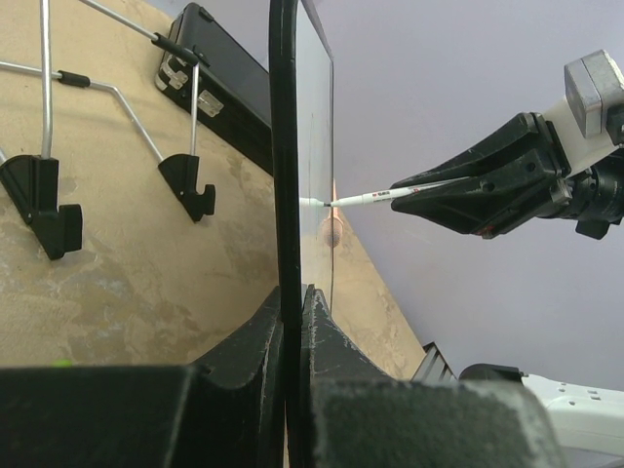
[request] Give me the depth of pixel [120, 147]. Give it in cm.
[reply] Approx. 36.3 centimetres.
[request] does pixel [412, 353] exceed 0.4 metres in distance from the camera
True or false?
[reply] True.
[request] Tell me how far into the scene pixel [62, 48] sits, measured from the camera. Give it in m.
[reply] Approx. 0.377 metres.
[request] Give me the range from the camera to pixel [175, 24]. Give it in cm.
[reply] Approx. 54.2 centimetres.
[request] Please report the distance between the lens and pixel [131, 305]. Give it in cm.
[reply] Approx. 28.0 centimetres.
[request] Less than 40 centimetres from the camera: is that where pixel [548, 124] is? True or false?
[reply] True.
